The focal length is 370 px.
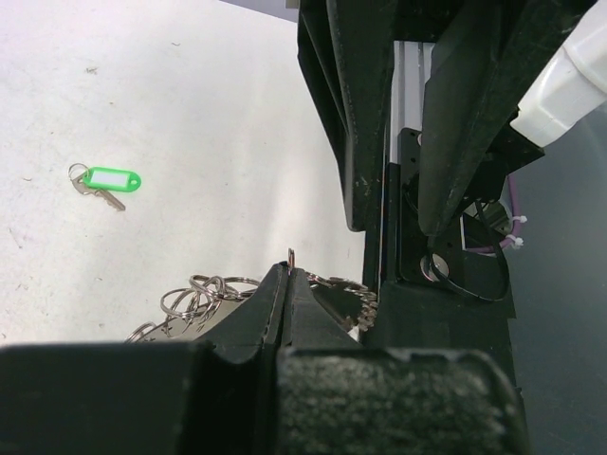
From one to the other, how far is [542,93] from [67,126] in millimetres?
400

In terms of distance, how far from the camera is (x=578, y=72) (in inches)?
8.97

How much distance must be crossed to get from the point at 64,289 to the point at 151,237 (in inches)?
3.02

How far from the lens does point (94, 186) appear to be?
0.332 metres

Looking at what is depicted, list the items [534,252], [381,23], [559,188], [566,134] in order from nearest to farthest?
[381,23], [534,252], [559,188], [566,134]

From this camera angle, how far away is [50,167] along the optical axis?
333 millimetres

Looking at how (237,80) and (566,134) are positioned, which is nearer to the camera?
(237,80)

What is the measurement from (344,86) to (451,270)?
1.002 feet

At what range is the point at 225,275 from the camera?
324 millimetres

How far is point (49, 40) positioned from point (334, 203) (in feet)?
1.162

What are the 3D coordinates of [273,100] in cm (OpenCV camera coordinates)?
(-3.2, -15.2, 43.0)

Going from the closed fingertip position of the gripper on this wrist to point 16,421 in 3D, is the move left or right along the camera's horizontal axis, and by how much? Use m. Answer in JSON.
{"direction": "left", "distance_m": 0.018}

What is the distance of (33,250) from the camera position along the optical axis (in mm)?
298

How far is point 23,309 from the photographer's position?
277 millimetres

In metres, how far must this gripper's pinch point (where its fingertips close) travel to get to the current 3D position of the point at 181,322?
0.185

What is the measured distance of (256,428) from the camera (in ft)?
0.206

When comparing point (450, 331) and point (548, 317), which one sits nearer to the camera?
point (450, 331)

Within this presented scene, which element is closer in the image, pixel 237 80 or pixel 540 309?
pixel 540 309

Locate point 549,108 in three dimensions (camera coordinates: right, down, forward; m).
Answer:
(0.165, -0.082, 0.245)

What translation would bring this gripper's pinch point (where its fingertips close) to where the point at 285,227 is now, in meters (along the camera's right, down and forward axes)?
(-0.011, -0.022, 0.209)

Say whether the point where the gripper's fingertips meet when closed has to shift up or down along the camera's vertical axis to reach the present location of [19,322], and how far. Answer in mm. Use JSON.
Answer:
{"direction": "down", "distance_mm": 50}

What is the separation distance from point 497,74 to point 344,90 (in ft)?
0.134

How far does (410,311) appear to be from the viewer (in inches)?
13.59

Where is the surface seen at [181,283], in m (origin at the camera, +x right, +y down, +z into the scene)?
(-0.100, 0.044, 0.312)

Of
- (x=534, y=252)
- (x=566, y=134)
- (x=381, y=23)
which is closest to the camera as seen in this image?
(x=381, y=23)

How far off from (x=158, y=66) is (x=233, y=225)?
0.705ft

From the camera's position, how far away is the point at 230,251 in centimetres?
33.5
